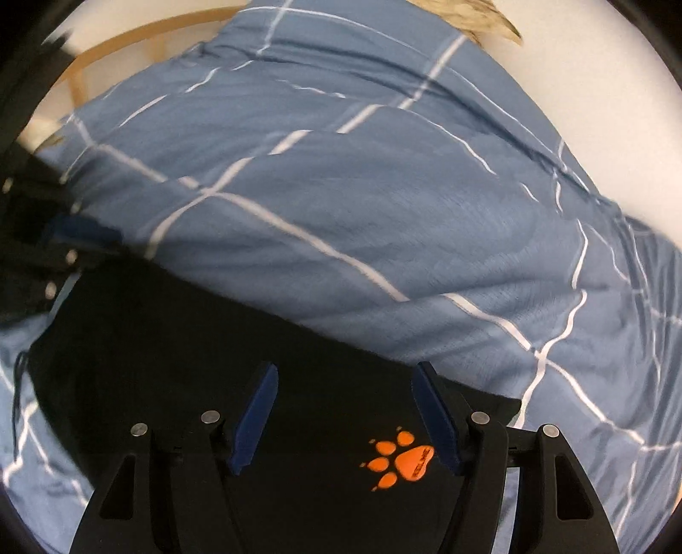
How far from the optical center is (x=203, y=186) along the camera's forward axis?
0.174 m

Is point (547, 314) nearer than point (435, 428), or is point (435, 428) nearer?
point (435, 428)

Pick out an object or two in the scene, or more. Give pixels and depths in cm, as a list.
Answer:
- bedcover (383, 191): 19.0 cm
- black pants (170, 349): 13.5 cm

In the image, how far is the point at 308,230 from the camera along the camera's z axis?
177mm

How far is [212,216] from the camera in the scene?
0.164m

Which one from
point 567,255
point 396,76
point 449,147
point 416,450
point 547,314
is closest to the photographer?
point 416,450

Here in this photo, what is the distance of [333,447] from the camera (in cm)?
12.7

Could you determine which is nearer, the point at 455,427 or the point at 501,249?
the point at 455,427

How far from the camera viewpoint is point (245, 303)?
16.3cm

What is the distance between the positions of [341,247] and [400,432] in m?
0.127

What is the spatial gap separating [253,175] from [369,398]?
0.580 ft

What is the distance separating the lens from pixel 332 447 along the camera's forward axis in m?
0.127

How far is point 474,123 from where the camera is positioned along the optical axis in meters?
0.364

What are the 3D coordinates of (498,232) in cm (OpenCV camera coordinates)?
(13.4, -5.3, 19.5)

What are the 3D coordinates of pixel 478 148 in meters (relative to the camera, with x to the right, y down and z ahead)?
(0.193, -0.209, 0.299)

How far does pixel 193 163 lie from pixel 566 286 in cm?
36.4

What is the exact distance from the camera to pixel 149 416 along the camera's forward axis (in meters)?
0.112

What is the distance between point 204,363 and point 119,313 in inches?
3.11
